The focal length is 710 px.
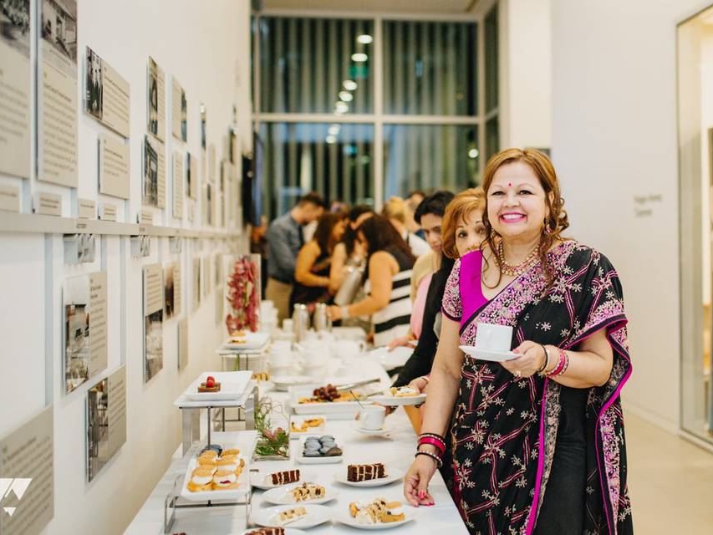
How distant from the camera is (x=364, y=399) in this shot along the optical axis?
2.69 metres

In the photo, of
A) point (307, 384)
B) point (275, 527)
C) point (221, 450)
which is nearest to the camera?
point (275, 527)

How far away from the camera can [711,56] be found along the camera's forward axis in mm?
4615

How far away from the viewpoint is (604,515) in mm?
1804

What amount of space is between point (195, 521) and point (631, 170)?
4857mm

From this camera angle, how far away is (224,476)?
59.8 inches

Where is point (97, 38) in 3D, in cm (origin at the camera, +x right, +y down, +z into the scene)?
(-63, -56, 174)

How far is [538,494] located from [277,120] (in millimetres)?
8531

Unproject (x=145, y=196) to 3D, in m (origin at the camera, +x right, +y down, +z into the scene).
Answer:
(-0.68, -0.23, 2.31)

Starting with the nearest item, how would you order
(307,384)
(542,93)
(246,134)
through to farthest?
(307,384)
(246,134)
(542,93)

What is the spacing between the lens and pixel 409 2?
9442 millimetres

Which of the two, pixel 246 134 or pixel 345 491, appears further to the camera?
pixel 246 134

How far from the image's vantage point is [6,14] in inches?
46.6

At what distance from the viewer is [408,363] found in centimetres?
267

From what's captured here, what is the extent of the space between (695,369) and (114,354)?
417cm

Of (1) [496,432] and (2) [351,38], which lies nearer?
(1) [496,432]

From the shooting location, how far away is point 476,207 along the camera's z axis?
2530mm

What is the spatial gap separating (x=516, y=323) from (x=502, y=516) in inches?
19.3

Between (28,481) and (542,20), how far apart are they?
351 inches

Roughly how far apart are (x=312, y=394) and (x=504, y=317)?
1.26 metres

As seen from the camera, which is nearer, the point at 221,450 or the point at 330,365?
the point at 221,450

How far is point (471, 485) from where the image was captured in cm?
188

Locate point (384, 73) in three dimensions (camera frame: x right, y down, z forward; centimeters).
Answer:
(38, -270, 993)
